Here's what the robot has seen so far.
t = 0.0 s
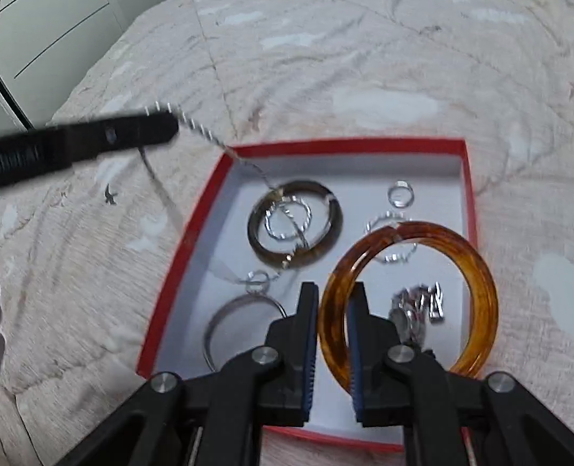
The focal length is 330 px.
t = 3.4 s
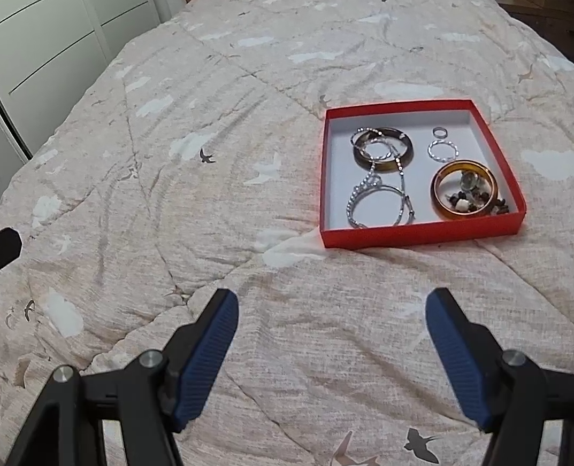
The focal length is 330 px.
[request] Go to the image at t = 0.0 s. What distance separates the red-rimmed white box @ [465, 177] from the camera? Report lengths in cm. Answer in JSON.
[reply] {"result_cm": 20.1}
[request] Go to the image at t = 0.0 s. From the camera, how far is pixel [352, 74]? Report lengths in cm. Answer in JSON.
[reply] {"result_cm": 35.1}
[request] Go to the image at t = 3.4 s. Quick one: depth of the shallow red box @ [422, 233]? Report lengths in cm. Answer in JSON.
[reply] {"result_cm": 28.4}
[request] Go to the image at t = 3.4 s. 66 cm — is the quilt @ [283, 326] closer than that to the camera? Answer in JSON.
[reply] {"result": true}
